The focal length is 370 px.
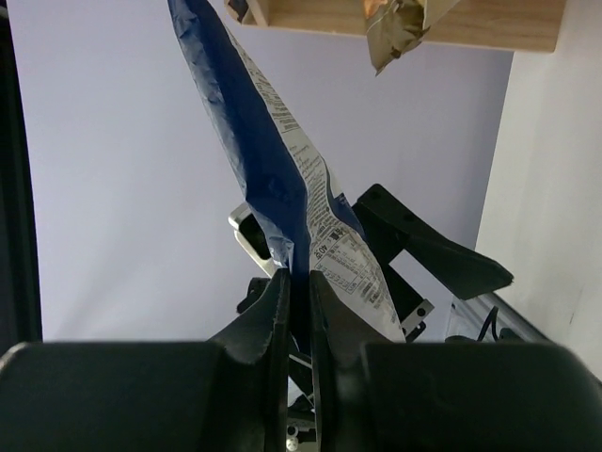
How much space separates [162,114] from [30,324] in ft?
4.286

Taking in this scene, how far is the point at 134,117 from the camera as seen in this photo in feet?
2.362

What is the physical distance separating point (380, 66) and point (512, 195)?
0.308 metres

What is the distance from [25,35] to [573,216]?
3.150 feet

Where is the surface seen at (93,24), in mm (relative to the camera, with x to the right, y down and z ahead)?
(-394, -384, 679)

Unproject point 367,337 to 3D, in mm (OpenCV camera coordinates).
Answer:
(14, 24, 81)

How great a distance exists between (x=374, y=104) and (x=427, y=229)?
1.720 feet

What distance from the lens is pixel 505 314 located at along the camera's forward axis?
22.68 inches

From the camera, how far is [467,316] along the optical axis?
2.342 feet

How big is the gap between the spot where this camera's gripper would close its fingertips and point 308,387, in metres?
0.118

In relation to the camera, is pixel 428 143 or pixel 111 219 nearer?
pixel 428 143

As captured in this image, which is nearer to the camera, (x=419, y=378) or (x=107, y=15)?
(x=419, y=378)

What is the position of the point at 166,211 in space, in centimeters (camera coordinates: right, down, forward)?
(-29.0, -3.9, 76.7)

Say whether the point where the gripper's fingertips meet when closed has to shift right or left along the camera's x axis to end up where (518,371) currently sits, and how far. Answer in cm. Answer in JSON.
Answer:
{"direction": "right", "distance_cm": 2.0}

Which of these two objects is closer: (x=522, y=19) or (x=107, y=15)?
(x=522, y=19)

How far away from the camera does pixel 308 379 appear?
0.234 m

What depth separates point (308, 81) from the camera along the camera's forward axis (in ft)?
2.270

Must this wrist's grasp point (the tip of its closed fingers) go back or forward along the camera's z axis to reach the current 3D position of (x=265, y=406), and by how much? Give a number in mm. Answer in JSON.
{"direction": "back", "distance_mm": 88}

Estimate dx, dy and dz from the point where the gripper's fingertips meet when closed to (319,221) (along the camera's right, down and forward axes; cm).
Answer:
(0.8, -2.3, 0.2)

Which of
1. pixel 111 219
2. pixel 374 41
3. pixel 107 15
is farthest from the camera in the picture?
pixel 111 219

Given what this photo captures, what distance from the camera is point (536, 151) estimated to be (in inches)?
21.52

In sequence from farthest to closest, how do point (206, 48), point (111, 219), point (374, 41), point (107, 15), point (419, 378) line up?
point (111, 219) → point (107, 15) → point (374, 41) → point (206, 48) → point (419, 378)

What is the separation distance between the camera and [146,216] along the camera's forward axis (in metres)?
0.770

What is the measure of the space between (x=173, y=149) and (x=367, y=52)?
1.368 feet

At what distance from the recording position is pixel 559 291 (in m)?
0.473

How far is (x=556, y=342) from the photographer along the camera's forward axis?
46.8 centimetres

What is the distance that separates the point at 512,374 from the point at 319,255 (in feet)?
0.388
